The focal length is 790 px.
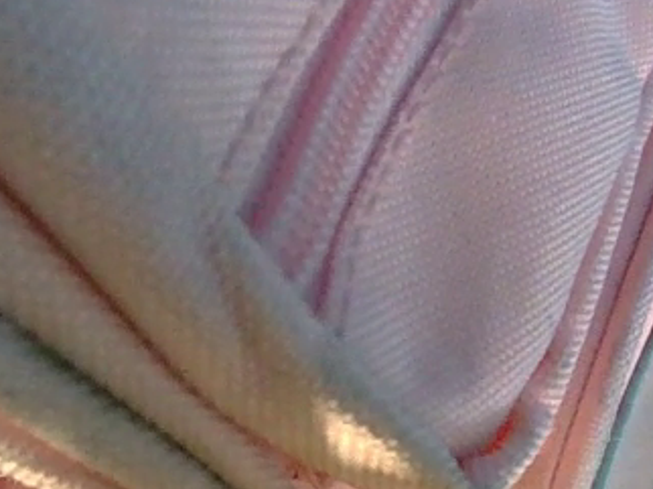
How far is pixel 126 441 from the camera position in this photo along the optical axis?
6.3cm

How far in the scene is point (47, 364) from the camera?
0.195 ft

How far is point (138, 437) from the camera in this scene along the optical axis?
0.064 metres

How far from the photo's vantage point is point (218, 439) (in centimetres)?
6.8

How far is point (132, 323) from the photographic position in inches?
2.57

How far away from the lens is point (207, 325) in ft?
0.223

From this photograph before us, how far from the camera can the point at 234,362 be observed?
0.071m

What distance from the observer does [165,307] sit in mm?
65

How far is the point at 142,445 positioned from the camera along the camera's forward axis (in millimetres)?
64
